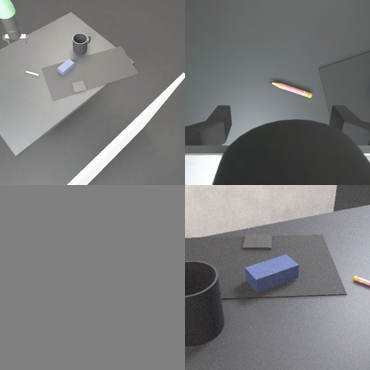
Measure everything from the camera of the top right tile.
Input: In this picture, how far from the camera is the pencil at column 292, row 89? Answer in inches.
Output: 12.3 in
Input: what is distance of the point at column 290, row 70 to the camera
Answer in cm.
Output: 30.7 cm
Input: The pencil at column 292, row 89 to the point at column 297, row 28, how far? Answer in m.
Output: 0.109 m
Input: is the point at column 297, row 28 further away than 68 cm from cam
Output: no
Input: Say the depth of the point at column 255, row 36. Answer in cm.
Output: 28.0 cm
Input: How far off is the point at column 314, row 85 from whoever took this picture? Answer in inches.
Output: 12.7 in
